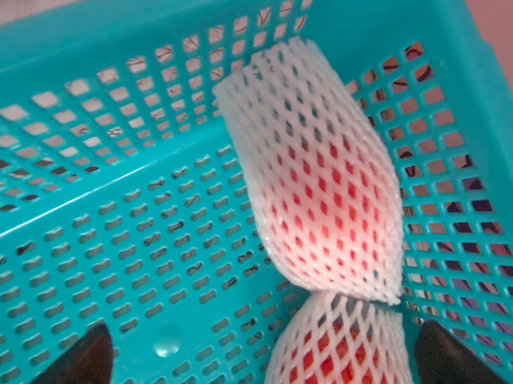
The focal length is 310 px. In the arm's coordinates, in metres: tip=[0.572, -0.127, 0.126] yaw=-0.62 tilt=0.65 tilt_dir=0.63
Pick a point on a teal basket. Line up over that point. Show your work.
Teal basket: pixel (37, 204)
Spot straight below the gripper: (226, 275)
Error right in the image: about -0.104 m
Error up in the image: about 0.040 m
Image right, in the arm's axes = (cos(yaw), sin(yaw)) = (cos(-0.62), sin(-0.62)) = (0.814, -0.581)
Image up, in the arm's axes = (-sin(yaw), cos(yaw)) = (0.581, 0.814)
Move = error right * image right + error up * image up = -0.104 * (0.814, -0.581) + 0.040 * (0.581, 0.814) = (-0.061, 0.093) m
Target = tip + move = (0.572, -0.127) + (-0.061, 0.093) = (0.511, -0.034) m
Length of the move = sqrt((-0.061)^2 + 0.093^2) = 0.111 m
Lined up before moving (within 0.02 m)? 0.111 >= 0.02, so no
